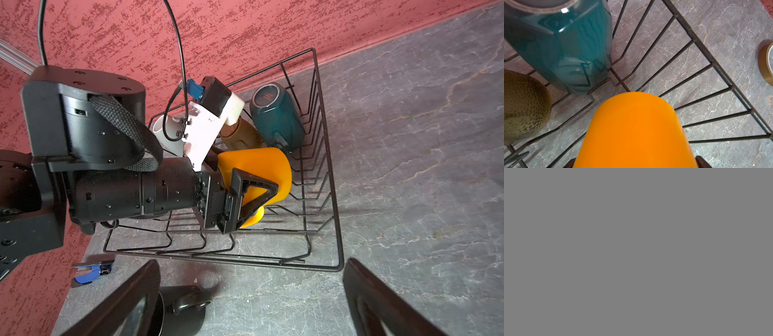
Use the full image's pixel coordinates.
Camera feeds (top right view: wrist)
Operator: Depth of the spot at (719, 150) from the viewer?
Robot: 22.7cm
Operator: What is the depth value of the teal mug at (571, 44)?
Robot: 8.2cm
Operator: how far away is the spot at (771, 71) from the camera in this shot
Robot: 26.5cm
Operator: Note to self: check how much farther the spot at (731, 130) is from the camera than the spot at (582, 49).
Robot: 14.9cm
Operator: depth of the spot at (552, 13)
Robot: 6.7cm
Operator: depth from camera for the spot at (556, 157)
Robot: 17.2cm
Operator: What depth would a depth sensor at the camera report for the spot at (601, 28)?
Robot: 9.2cm
